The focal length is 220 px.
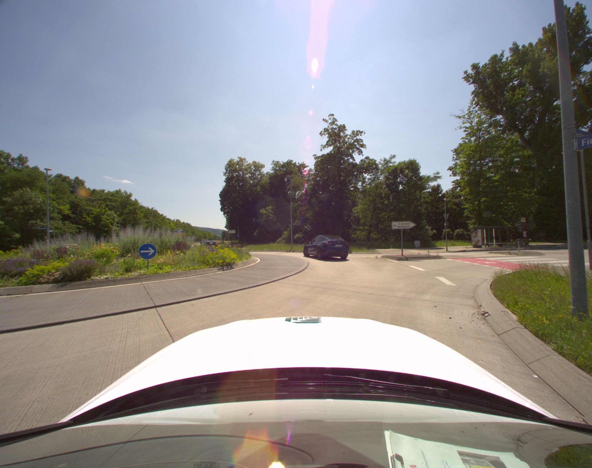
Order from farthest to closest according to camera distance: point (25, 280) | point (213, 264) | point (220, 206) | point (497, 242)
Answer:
point (220, 206) → point (497, 242) → point (213, 264) → point (25, 280)

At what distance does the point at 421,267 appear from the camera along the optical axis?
34.0 feet

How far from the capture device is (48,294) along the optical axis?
5.71m

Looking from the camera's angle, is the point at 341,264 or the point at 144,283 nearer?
the point at 144,283

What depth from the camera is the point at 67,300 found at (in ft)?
16.8

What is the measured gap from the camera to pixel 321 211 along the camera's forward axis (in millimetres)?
37245

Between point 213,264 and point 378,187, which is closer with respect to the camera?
point 213,264

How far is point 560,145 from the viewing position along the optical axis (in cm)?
383

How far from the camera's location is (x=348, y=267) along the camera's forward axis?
10294 mm

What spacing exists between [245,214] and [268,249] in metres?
35.3

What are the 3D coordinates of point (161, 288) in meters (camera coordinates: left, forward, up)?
(3.87, 6.17, -1.53)

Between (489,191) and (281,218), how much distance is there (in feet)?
131

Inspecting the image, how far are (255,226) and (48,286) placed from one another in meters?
50.1

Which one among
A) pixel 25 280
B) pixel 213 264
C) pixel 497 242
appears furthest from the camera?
pixel 497 242

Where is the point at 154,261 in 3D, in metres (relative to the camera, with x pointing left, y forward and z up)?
(6.43, 9.77, -1.25)

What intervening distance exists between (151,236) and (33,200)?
124 ft

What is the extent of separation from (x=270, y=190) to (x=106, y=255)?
4899cm

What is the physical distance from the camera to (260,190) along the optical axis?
2307 inches

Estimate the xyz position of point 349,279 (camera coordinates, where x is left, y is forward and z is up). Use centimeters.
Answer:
(-171, 764, -158)

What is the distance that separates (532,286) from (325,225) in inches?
1152

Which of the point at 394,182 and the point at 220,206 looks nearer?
the point at 394,182

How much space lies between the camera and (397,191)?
1202 inches

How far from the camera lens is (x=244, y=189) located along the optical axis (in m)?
53.1
